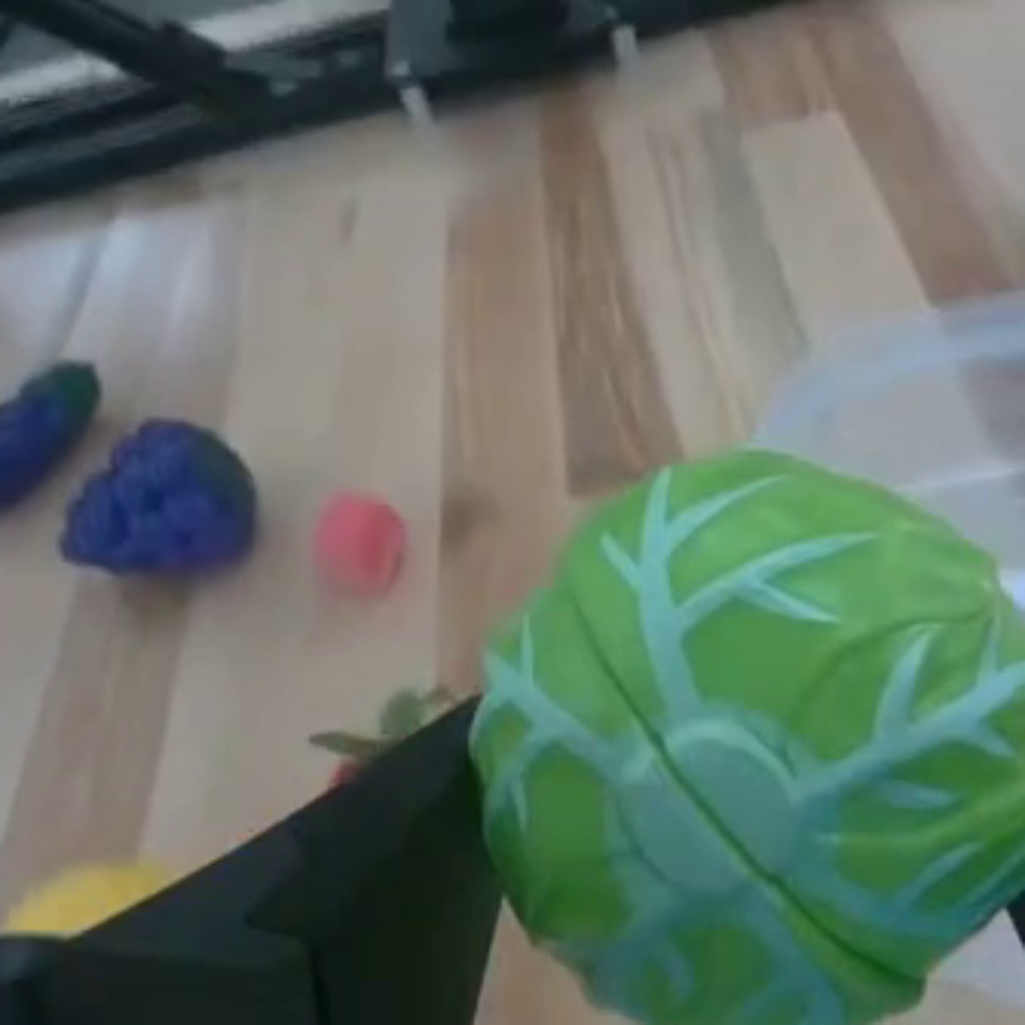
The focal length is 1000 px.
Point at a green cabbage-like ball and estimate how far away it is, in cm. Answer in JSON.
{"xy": [763, 738], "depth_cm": 7.5}
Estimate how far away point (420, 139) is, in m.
0.483
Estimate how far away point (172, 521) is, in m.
0.308
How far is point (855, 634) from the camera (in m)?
0.075
